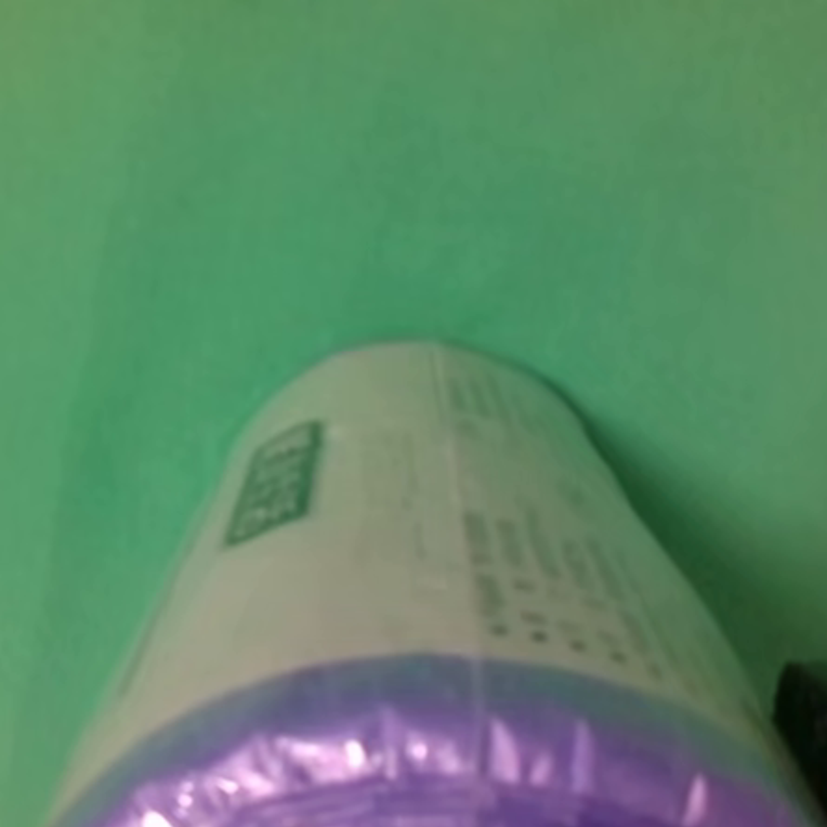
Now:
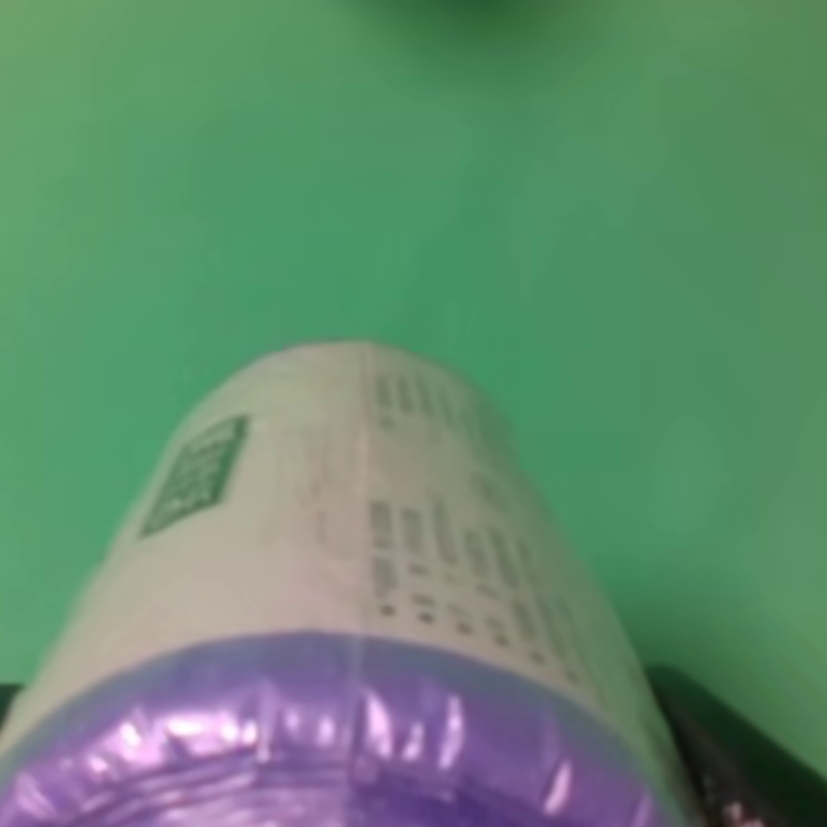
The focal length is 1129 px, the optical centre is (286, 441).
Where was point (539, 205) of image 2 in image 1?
[288, 158]
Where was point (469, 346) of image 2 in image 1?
[198, 431]
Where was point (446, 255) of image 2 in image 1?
[131, 271]
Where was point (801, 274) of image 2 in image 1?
[788, 240]
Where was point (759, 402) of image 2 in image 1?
[721, 478]
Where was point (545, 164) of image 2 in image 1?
[287, 76]
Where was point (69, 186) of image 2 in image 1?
out of view
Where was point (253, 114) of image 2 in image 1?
out of view
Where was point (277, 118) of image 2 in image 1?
out of view
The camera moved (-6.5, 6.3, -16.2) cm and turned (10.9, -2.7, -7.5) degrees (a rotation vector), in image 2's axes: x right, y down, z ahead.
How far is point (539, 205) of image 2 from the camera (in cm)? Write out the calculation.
Same point in image 1: (288, 158)
Lens distortion: small
Without the rotation = (288, 158) rotated by (-10.9, 2.7, 7.5) degrees = (363, 384)
Disparity in y = 384 - 205 = 179 px
Pixels from centre = 384 - 441 = -57 px
Depth = (focal length * move down - pixels from centre * move ahead) / disparity = (1129 * 6.3 - (-57) * (-16.2)) / 179 = (7112.7 - 923.4) / 179 = 6189.3 / 179 = 34.6 cm
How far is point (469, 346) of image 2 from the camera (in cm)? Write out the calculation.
Same point in image 1: (198, 431)
Lens distortion: small
Without the rotation = (198, 431) rotated by (-10.9, 2.7, 7.5) degrees = (238, 639)
Disparity in y = 639 - 346 = 293 px
Pixels from centre = 639 - 441 = 198 px
Depth = (focal length * move down - pixels from centre * move ahead) / disparity = (1129 * 6.3 - 198 * (-16.2)) / 293 = (7112.7 - (-3207.6)) / 293 = 10320.3 / 293 = 35.2 cm
